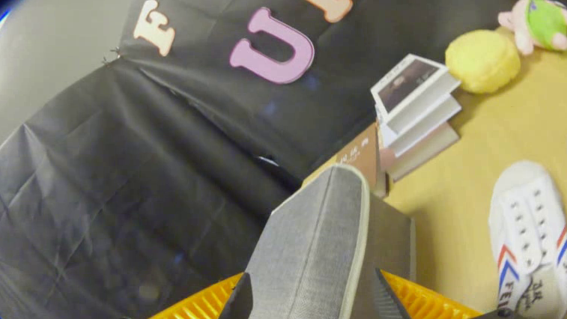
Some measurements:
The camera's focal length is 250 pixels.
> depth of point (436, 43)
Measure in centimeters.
63.1 centimetres
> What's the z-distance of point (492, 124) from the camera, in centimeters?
31.0 centimetres
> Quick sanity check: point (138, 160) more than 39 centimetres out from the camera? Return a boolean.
true
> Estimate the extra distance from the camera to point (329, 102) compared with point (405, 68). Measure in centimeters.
39.6 centimetres
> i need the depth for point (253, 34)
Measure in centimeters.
83.6 centimetres
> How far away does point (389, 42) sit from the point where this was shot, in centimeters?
70.1 centimetres
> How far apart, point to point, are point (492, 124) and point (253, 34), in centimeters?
86.1 centimetres
